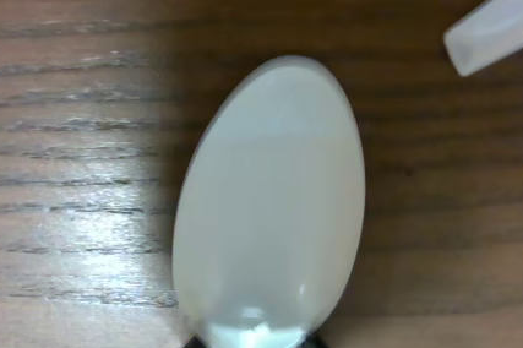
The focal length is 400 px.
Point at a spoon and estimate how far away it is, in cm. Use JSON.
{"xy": [266, 237], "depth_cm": 7.6}
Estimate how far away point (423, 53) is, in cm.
6.6
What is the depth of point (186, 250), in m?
0.078
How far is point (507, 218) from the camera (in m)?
0.080
